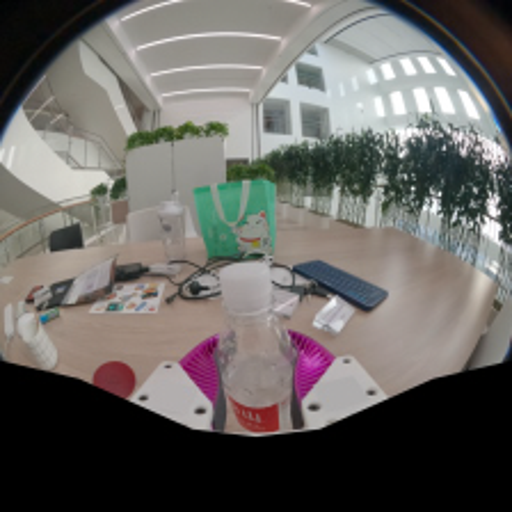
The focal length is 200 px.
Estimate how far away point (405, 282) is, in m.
0.481
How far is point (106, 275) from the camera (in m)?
0.467
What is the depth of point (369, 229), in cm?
115.4
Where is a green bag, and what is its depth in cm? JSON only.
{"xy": [236, 218], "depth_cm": 60.5}
